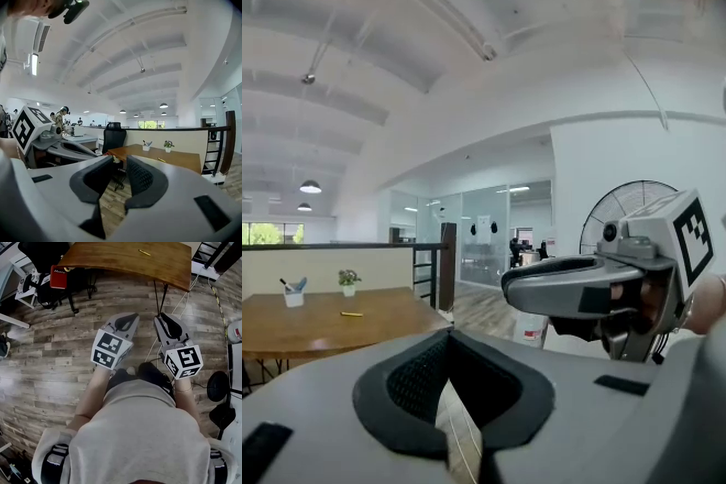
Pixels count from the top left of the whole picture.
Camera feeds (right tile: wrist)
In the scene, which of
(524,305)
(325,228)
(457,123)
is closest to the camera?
(524,305)

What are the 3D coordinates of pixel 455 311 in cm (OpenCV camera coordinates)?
(-41.3, 105.7, 235.1)

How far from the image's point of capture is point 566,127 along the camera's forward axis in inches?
52.66

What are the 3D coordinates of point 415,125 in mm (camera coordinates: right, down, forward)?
(-1040, -1992, 2305)

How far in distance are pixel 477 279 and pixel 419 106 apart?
12.509 feet

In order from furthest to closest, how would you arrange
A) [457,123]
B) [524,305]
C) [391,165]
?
1. [391,165]
2. [457,123]
3. [524,305]

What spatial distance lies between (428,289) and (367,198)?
3190 mm

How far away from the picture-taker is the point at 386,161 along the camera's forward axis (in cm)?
273.0

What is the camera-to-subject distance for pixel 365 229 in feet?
11.438

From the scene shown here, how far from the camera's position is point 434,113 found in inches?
83.10

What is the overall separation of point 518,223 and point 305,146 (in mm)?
5822

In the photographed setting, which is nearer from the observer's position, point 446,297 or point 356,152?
point 446,297

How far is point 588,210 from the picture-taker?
1302 mm

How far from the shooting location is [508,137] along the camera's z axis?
5.625ft

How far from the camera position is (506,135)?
169.1cm

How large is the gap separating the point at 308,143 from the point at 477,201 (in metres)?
4.557

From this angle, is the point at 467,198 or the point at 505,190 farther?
the point at 467,198

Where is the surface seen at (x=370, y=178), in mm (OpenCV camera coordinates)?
(-2502, -1486, 3066)

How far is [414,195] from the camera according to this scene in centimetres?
428.5

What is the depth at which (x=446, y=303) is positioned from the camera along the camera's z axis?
6.744 feet

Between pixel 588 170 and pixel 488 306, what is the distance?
234.0cm

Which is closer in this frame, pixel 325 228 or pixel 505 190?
pixel 505 190

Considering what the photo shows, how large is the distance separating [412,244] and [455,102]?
2.047 metres
